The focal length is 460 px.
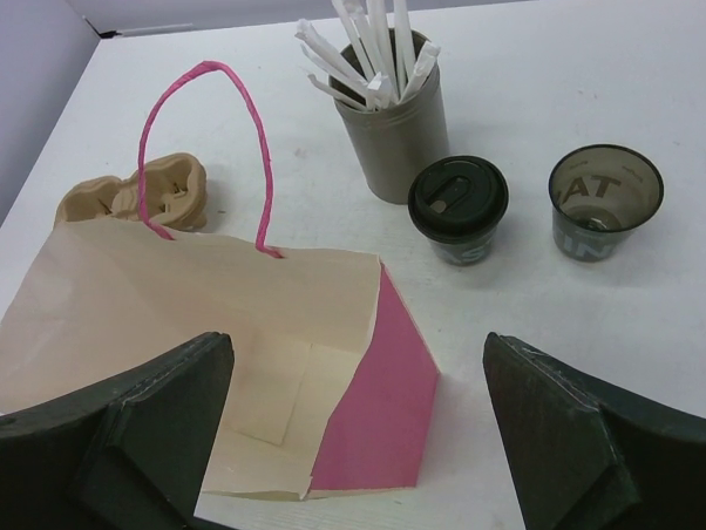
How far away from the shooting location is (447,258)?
18.46 inches

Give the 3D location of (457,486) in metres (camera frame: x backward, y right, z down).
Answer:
(-0.405, 0.093, 0.196)

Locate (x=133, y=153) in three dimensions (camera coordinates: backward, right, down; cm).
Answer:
(-71.2, -33.9, -17.3)

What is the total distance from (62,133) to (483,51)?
691 mm

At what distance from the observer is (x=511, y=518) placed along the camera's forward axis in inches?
15.08

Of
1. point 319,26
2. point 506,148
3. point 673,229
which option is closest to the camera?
point 673,229

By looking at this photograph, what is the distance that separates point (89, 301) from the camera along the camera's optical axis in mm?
310

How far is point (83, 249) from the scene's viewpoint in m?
0.30

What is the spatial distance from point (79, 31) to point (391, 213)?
74.7 cm

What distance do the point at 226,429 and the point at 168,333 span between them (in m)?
0.16

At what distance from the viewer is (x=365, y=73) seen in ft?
1.49

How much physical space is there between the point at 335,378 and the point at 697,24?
0.59 metres

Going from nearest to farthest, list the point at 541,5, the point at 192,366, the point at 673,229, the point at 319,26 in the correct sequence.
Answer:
the point at 192,366 → the point at 673,229 → the point at 541,5 → the point at 319,26

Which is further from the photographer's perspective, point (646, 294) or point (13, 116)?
point (13, 116)

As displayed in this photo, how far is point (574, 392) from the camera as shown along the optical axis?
9.1 centimetres

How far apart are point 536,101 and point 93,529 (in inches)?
23.51

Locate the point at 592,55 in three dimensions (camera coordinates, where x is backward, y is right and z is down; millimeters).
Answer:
(-558, 295, -257)

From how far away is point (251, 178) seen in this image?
0.62 m

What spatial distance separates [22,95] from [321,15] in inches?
20.52

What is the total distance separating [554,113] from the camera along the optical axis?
1.766 feet

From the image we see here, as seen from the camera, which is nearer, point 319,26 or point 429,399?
point 429,399

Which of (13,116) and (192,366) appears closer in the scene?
(192,366)

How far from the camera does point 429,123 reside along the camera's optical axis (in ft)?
1.46
